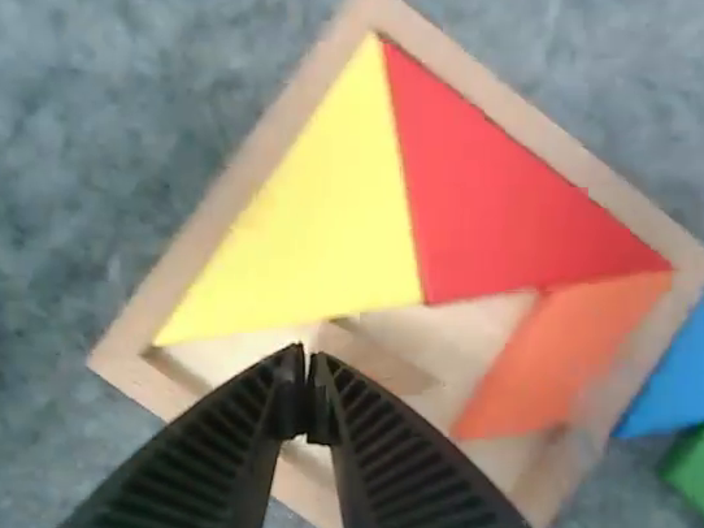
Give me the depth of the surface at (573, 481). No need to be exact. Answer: 0.16 metres from the camera.
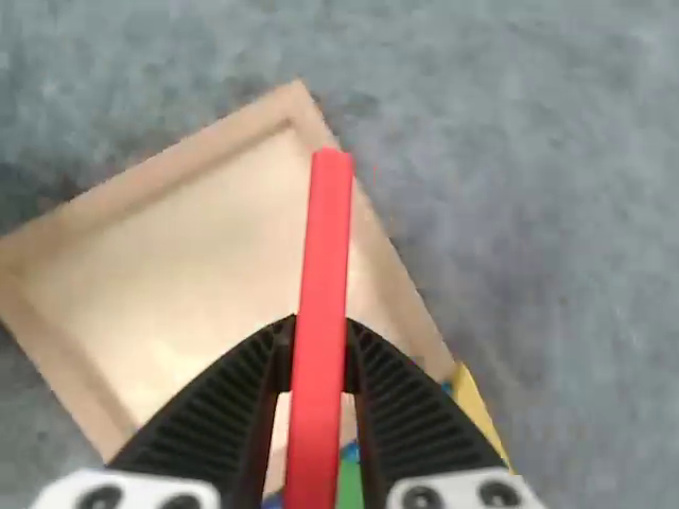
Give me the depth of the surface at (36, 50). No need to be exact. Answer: 0.15 metres from the camera.
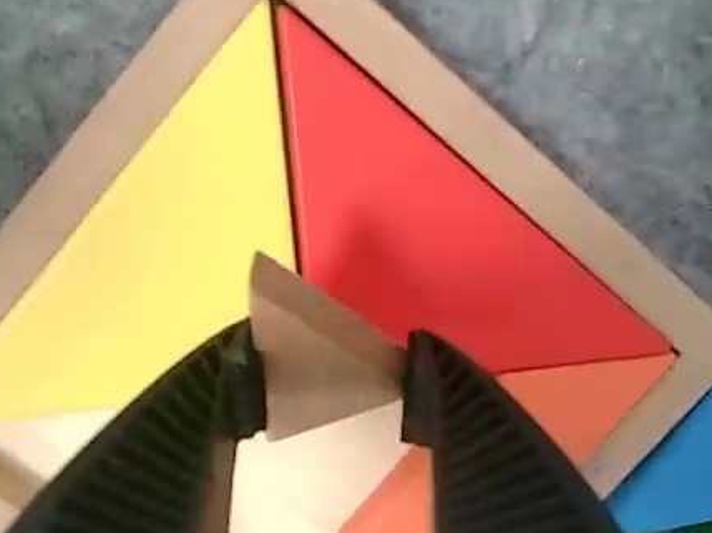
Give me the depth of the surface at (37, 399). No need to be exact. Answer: 0.14 metres from the camera.
